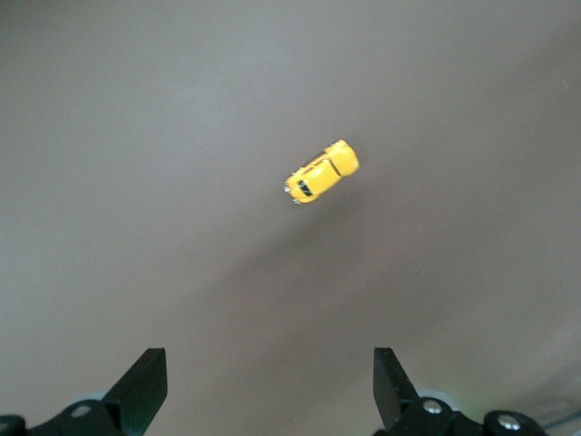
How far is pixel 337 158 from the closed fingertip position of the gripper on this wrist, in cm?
35.6

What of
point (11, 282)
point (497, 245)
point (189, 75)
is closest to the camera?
point (189, 75)

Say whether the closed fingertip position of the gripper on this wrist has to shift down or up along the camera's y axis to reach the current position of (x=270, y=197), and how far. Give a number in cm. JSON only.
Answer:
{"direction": "up", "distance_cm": 9.7}

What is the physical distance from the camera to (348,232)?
53.2 centimetres

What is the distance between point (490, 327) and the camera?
59.6 centimetres

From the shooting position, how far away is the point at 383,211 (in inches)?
20.85

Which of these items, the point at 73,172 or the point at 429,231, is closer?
the point at 73,172

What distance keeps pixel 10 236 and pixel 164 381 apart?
475mm

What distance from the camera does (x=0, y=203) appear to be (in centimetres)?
47.3

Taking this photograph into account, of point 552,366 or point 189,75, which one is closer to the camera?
point 189,75

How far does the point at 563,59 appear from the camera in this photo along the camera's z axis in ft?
1.647

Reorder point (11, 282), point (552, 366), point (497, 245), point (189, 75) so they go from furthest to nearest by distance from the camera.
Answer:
point (552, 366), point (497, 245), point (11, 282), point (189, 75)

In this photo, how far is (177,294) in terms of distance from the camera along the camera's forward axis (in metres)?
0.528

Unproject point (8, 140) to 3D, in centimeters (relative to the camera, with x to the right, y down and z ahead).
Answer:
(-37.2, -10.7, 45.6)

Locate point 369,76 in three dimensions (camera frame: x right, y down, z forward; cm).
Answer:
(10.4, -20.0, 48.2)

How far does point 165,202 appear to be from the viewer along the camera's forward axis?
0.495 meters

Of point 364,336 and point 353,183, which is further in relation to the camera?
point 364,336

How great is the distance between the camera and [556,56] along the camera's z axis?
1.641 ft

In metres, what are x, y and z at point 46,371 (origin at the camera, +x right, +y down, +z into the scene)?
(-0.379, 0.229, 0.536)

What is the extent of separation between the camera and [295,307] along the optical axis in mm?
552

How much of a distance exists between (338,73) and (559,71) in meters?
0.326

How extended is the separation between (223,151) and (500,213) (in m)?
0.434

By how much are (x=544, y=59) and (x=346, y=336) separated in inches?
19.89

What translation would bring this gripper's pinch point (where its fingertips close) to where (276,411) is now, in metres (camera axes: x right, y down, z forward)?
(-0.018, 0.260, 0.429)

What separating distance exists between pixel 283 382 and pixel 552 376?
490 millimetres

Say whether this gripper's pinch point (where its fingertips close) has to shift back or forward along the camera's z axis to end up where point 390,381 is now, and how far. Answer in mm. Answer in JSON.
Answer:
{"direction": "back", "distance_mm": 43}

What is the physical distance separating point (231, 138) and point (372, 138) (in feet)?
0.652
